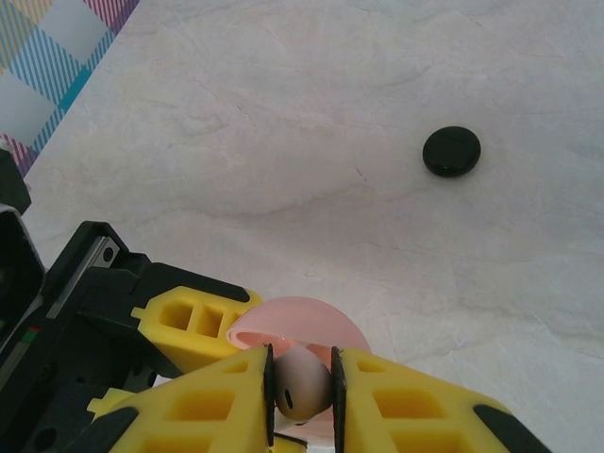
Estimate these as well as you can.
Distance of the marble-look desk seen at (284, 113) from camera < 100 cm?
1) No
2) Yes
2)
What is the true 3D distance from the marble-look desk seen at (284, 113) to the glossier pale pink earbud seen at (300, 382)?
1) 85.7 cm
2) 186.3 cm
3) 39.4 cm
3)
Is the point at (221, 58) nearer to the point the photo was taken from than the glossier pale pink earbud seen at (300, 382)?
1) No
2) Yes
1)
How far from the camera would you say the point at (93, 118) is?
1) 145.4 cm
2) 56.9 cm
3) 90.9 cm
2)
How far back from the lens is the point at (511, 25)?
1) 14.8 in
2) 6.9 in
1)
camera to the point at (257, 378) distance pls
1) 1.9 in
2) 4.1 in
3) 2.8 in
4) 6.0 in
3)
